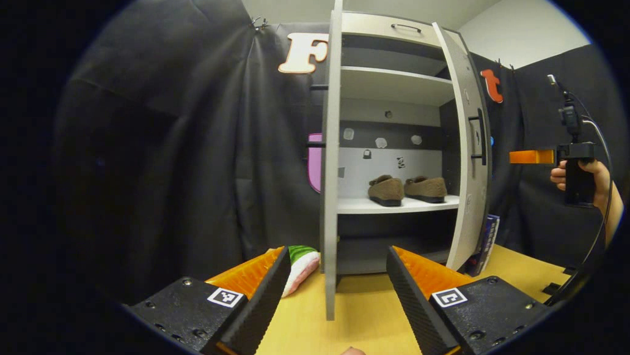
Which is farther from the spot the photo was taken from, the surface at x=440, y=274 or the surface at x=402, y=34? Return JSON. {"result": "surface at x=402, y=34"}
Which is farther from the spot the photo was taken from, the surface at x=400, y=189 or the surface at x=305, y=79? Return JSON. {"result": "surface at x=305, y=79"}
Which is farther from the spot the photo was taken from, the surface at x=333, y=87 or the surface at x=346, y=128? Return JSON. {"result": "surface at x=346, y=128"}
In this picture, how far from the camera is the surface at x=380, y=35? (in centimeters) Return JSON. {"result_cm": 45.9}
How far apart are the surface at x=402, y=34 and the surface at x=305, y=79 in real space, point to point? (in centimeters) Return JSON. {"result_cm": 47.8}
